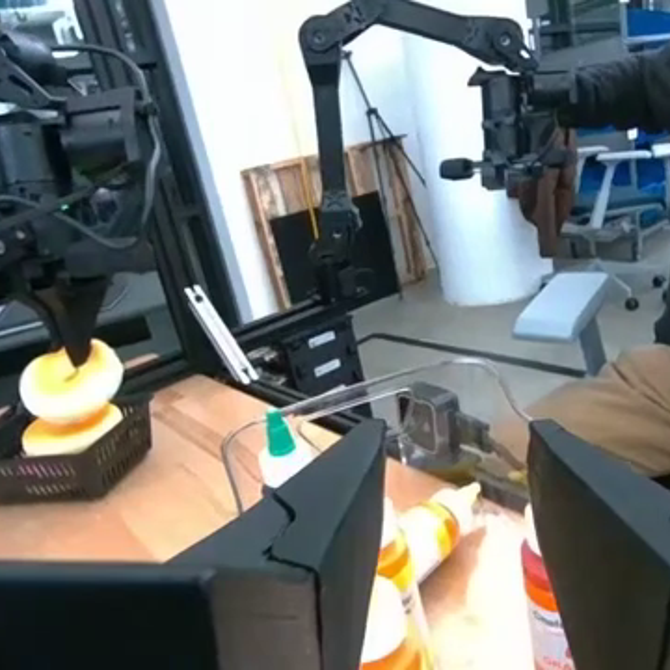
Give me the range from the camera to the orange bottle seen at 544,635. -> 24.7 centimetres
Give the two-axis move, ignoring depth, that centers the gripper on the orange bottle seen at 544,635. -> right: 5.0 centimetres, then down: 14.3 centimetres
